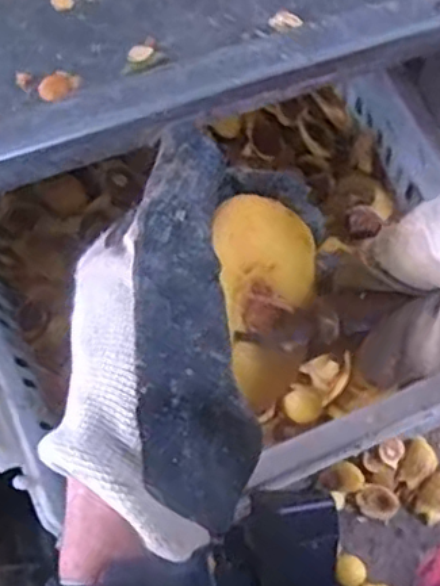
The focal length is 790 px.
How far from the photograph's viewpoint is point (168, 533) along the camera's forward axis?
227 millimetres

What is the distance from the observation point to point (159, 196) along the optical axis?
26.3 cm

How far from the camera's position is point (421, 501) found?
2.386 feet

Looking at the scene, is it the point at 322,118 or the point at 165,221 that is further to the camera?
the point at 322,118

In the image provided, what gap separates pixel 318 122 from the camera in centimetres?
65.4

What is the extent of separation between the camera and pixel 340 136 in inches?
25.77

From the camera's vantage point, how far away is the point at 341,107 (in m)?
0.650

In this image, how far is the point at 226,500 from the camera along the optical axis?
0.862ft

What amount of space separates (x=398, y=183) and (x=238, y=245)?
1.219 ft

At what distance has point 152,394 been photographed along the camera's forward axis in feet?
0.788

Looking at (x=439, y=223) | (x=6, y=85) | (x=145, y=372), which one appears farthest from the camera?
(x=6, y=85)

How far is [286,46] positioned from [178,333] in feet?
0.610

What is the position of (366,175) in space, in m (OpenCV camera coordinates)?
(0.118, -0.095, 0.635)

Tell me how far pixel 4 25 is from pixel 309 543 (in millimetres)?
344

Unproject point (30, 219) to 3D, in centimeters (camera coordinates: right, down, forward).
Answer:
(-15.6, -6.0, 65.1)

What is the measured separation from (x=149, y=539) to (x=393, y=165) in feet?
1.500

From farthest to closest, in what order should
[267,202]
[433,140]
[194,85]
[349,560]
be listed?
1. [349,560]
2. [433,140]
3. [194,85]
4. [267,202]

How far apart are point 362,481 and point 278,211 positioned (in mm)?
488

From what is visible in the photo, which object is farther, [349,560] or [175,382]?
[349,560]

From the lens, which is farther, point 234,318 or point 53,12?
point 53,12

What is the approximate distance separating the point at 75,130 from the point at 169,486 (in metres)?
0.198

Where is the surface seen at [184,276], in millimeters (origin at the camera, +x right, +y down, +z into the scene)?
(-11, -5, 250)

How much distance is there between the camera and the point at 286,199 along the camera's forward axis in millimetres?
295
